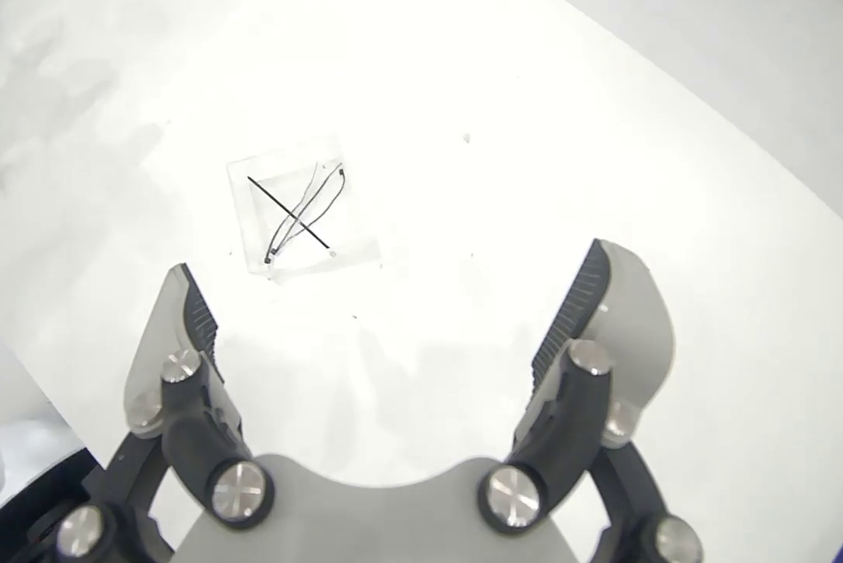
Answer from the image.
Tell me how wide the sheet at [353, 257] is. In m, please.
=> About 0.112 m.
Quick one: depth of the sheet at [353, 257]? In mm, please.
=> About 310 mm.
